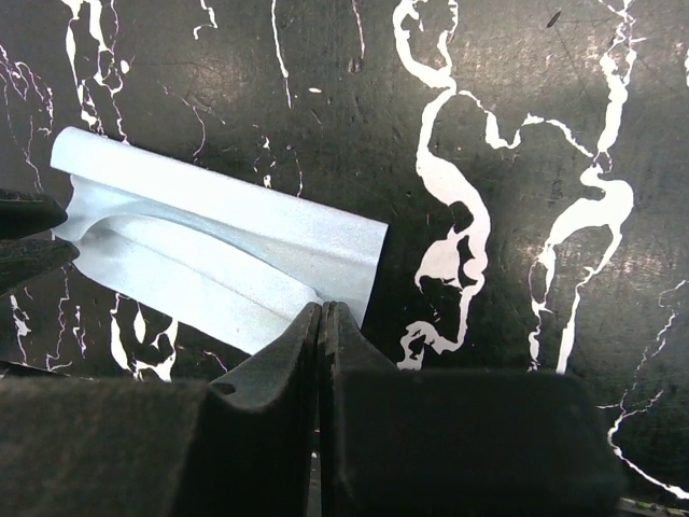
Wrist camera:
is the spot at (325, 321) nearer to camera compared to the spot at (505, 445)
no

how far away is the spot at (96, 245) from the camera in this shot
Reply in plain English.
Somewhere near 18.9 centimetres.

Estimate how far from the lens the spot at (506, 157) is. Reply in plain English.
About 13.0 centimetres.

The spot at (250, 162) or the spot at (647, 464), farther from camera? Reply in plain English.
It's the spot at (250, 162).

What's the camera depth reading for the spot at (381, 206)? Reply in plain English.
It's about 14.6 centimetres away.

